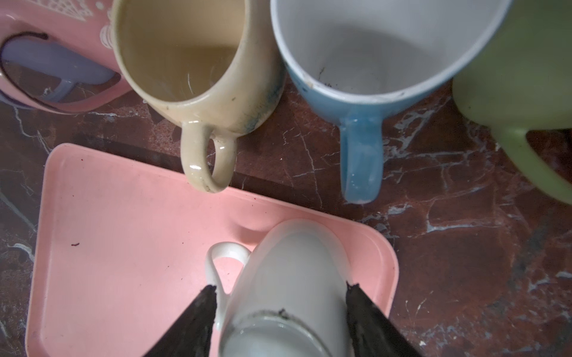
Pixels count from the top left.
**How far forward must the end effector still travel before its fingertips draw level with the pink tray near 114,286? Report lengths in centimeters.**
approx. 9.4 cm

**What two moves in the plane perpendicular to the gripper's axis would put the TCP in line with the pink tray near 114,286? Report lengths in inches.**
left 7.3 in and down 4.7 in

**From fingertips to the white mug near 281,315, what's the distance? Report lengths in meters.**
approx. 0.016 m

